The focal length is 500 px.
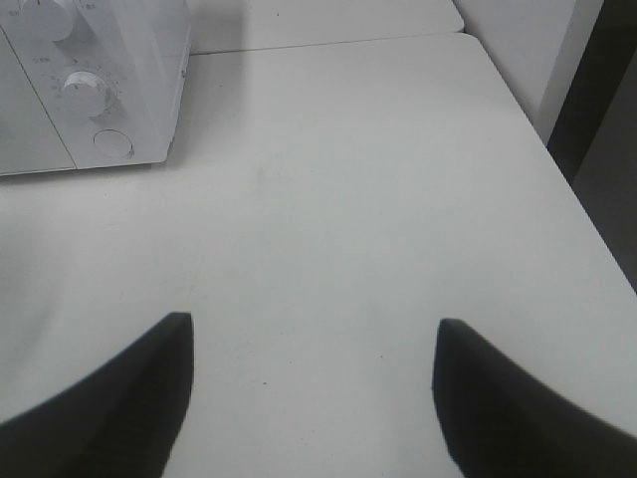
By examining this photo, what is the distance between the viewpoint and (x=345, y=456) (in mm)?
329

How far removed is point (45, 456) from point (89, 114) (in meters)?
0.44

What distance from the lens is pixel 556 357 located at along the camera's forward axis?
36.6 centimetres

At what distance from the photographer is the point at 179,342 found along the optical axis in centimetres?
10.9

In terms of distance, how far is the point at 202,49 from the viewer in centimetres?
68.3

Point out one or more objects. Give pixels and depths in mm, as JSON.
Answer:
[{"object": "microwave", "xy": [91, 60], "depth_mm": 428}]

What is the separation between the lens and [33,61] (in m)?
0.42

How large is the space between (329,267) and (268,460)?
0.526 feet

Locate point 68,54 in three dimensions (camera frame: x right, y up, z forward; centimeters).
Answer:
(-21.0, 14.0, 42.2)

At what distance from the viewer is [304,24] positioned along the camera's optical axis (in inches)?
28.05

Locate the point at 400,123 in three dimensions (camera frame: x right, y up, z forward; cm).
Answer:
(9.1, 10.8, 55.5)

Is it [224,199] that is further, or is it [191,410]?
[224,199]

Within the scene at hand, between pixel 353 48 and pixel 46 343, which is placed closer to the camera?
pixel 46 343

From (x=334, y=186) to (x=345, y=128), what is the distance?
3.60 inches

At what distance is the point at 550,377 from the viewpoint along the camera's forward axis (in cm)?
35.6

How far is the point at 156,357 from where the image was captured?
0.10 m

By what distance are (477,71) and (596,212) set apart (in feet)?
2.31

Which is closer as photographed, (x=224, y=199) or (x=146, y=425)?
(x=146, y=425)
